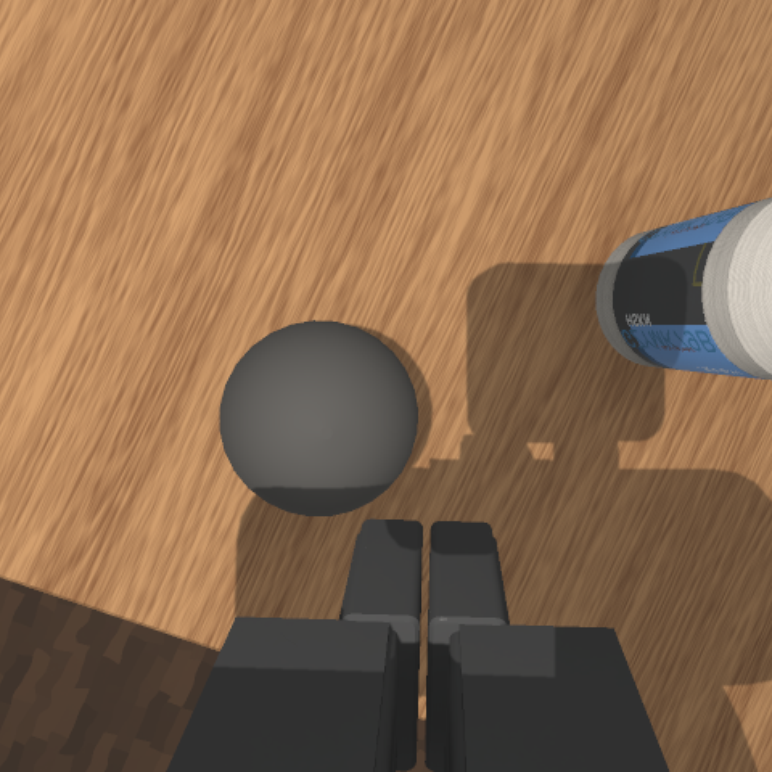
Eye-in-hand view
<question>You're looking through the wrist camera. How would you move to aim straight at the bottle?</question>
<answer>right: 0.096 m, then up: 0.026 m</answer>
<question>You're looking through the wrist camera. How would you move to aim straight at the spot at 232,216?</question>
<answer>left: 0.075 m, then up: 0.042 m</answer>
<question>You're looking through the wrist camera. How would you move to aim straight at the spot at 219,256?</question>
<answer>left: 0.080 m, then up: 0.028 m</answer>
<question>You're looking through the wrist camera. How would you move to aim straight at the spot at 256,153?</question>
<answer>left: 0.066 m, then up: 0.064 m</answer>
